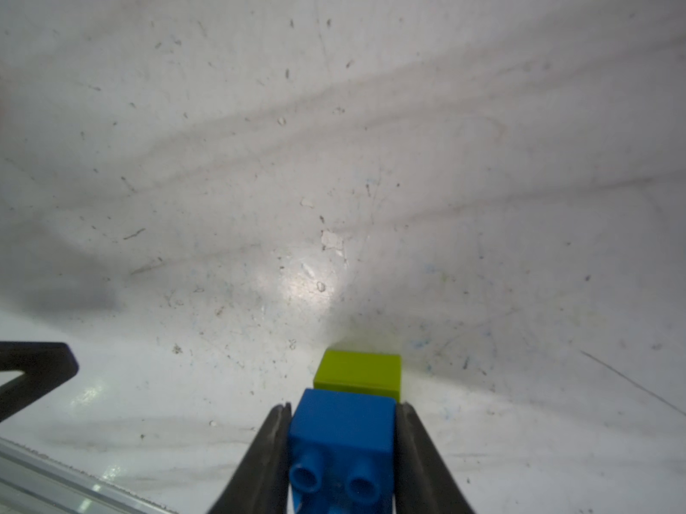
So which is further, the lime brick at column 359, row 371 or the blue brick at column 341, row 427?
The lime brick.
In this picture, how far from the camera is the desk at column 343, row 133?
91 millimetres.
So how far away from us is the surface at column 428, row 465 in this picture?
68 millimetres.
Length of the straight line joining the desk at column 343, row 133 and the blue brick at column 341, row 427?
81 millimetres.
what is distance of the surface at column 466, row 493 to the camera
120 millimetres.
how far away is the surface at column 257, row 491 from the camera in this shot
62 millimetres.
Find the depth of the surface at column 347, row 59.
84 millimetres.
